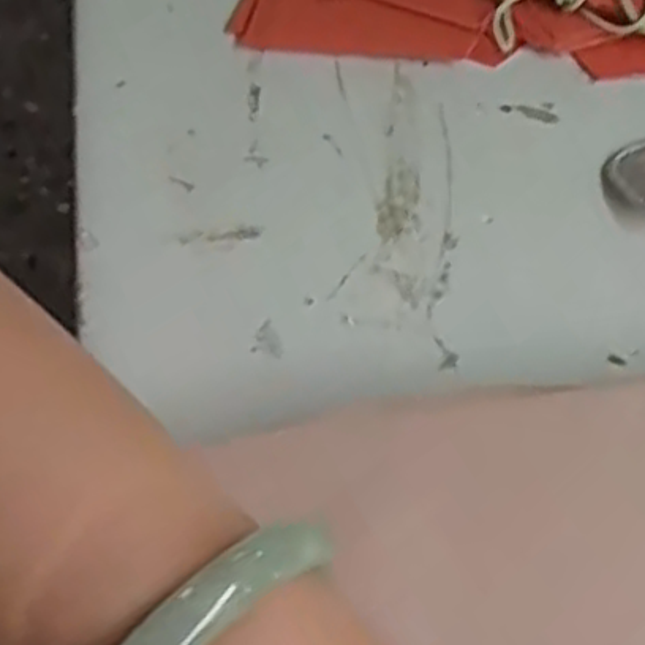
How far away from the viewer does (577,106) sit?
0.36m

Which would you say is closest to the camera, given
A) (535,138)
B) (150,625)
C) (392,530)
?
(150,625)

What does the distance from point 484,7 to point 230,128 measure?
0.329 ft

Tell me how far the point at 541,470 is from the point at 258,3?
0.647 ft

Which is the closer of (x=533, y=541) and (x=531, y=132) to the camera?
(x=533, y=541)

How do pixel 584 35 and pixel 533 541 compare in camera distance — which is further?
pixel 584 35

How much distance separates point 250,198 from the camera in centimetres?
34.2

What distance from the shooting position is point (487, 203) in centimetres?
34.2

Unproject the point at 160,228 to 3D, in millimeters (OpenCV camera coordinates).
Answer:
(-49, -29, 333)

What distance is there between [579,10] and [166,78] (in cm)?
14.4

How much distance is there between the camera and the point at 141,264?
32.8cm

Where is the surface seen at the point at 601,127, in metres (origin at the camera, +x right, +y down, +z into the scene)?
(0.094, -0.066, 0.355)

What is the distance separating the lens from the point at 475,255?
0.33 m

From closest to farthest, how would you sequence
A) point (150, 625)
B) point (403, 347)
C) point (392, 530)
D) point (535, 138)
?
point (150, 625)
point (392, 530)
point (403, 347)
point (535, 138)

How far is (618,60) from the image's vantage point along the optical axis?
367 millimetres

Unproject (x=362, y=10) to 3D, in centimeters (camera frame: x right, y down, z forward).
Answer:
(1.4, -11.1, 37.8)

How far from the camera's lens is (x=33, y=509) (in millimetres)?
195

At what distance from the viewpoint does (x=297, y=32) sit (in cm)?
37.2

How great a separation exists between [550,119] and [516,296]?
71mm

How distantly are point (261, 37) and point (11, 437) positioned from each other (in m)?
0.21

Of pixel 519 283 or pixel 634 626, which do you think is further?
pixel 519 283

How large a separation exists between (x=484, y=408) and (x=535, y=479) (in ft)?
0.07

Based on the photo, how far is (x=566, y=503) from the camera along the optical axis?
26.9cm
